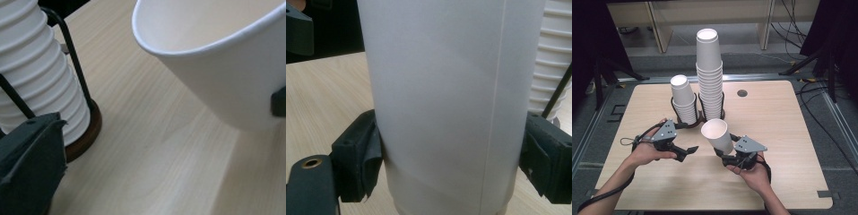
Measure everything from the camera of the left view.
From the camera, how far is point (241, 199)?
21.0 cm.
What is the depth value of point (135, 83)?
34.5 cm.
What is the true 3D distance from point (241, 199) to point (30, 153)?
18.8 cm.
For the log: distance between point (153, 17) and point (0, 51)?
11.2 cm.
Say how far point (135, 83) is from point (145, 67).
3.7 cm.
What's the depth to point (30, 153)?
7.3 cm.
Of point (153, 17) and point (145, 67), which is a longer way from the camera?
Point (145, 67).
